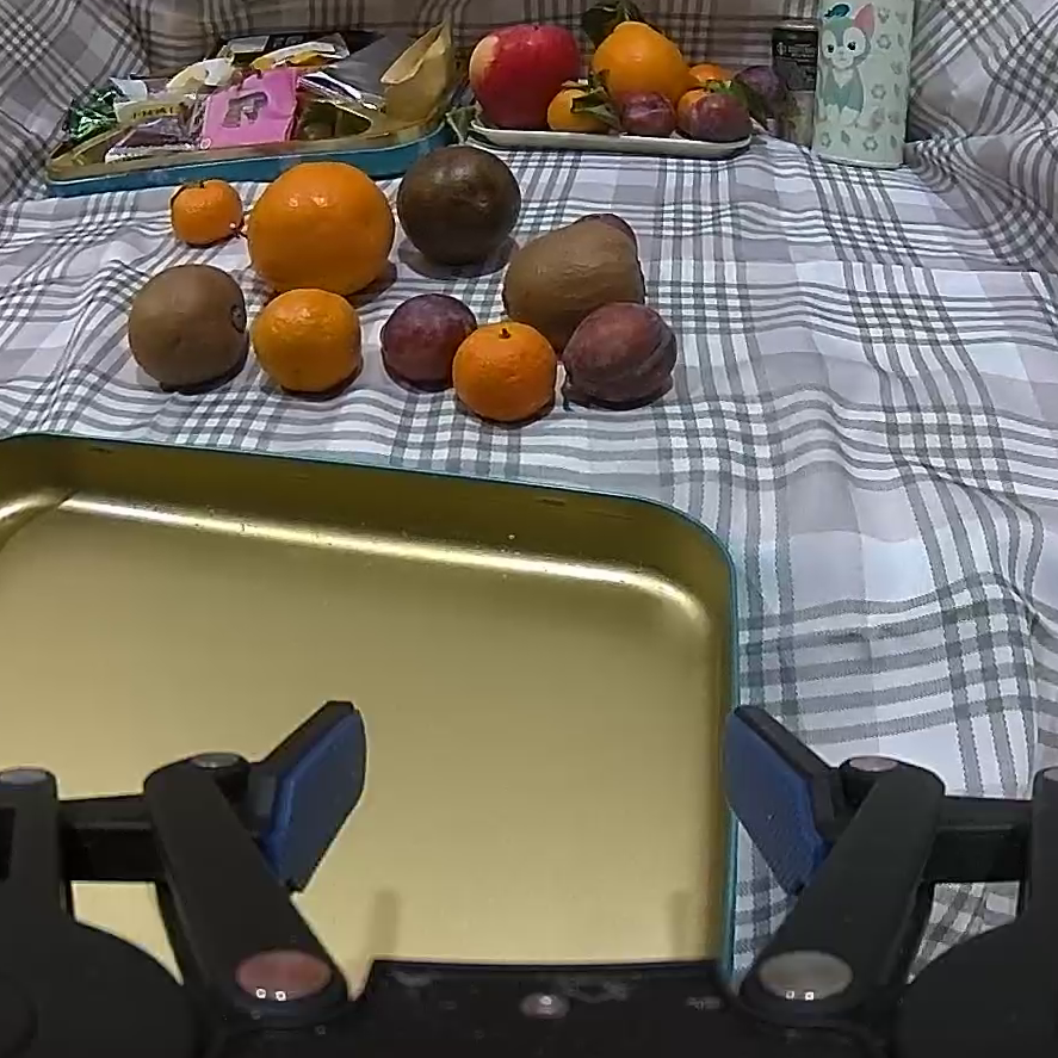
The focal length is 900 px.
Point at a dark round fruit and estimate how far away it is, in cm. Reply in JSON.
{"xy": [458, 203], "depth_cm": 40.8}
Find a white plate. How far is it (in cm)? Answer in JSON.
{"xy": [611, 141], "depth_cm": 54.5}
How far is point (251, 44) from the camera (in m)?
0.649
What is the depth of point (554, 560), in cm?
31.8
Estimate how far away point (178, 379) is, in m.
0.367
